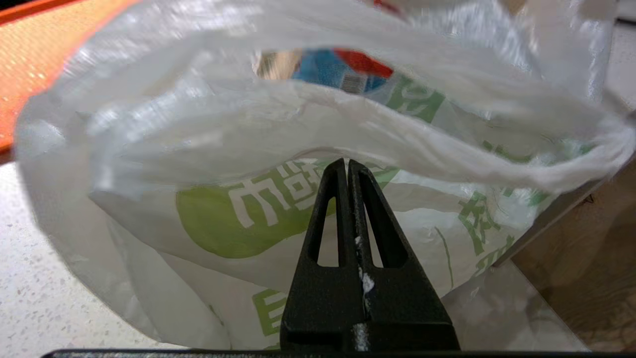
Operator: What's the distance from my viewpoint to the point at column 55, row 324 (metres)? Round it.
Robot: 0.27 meters
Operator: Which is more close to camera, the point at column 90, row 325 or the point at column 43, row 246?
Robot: The point at column 90, row 325
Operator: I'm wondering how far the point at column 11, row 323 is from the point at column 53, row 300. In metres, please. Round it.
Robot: 0.04 meters
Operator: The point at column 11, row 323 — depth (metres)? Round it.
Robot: 0.28 meters
